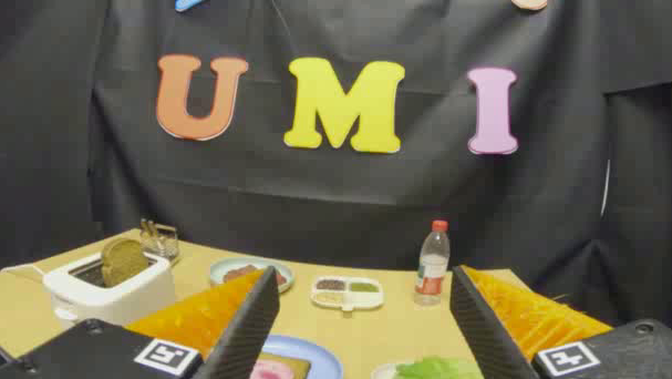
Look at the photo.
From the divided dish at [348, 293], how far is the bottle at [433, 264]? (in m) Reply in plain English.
Going straight from the divided dish at [348, 293] to the bottle at [433, 264] covers 0.210 m.

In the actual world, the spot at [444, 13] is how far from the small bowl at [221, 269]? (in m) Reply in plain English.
In the real scene, the spot at [444, 13] and the small bowl at [221, 269] are separated by 1.103 m, point to point.

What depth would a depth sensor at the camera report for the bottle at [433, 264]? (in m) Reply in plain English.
The bottle at [433, 264] lies at roughly 0.740 m from the camera.

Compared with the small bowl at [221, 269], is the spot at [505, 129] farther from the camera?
yes

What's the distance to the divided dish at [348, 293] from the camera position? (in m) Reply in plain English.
The divided dish at [348, 293] is at a depth of 0.802 m.

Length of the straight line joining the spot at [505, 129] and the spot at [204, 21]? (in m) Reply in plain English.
As the crow flies, the spot at [505, 129] to the spot at [204, 21] is 1.110 m.

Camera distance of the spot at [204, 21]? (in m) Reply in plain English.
The depth at the spot at [204, 21] is 1.061 m.

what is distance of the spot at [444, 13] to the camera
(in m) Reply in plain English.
Along the camera's viewing axis, the spot at [444, 13] is 0.988 m out.

